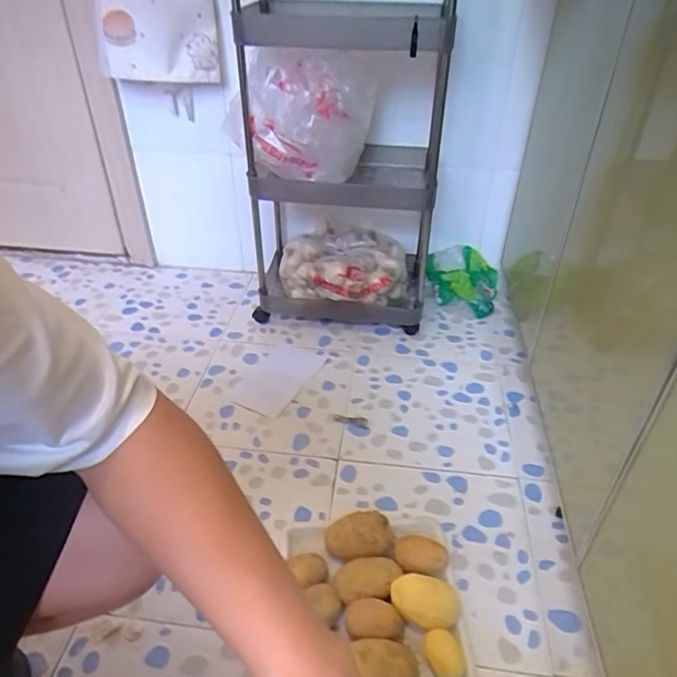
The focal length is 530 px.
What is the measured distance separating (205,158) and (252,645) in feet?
3.61

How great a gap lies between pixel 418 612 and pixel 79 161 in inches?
46.04

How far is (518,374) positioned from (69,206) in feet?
3.62

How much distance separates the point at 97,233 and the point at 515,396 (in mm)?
1057

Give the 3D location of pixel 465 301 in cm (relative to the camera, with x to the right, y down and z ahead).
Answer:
(30.1, -8.8, 126.0)

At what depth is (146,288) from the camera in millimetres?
1315

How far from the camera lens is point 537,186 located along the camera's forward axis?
3.855 feet

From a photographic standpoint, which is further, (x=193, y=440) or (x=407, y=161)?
(x=407, y=161)

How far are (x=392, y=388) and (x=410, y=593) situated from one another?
46.4 centimetres

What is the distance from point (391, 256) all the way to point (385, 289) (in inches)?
3.46

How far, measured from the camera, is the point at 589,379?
1.11 metres

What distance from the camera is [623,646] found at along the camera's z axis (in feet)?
2.22

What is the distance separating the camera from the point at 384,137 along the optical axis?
112.1 cm

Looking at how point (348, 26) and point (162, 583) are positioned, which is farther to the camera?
point (348, 26)

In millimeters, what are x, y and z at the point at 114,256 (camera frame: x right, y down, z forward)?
(-574, -210, 1370)

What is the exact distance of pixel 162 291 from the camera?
1311 millimetres

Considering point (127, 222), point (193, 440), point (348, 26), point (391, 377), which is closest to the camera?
point (193, 440)

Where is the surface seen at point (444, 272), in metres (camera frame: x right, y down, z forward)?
(0.248, -0.154, 1.250)

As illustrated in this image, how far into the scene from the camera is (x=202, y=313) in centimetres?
128.0

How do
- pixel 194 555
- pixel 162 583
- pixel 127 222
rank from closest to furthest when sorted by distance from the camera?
pixel 194 555 < pixel 162 583 < pixel 127 222

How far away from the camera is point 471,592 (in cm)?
73.4

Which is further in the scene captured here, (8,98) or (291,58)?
(8,98)

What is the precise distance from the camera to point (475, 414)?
39.91 inches
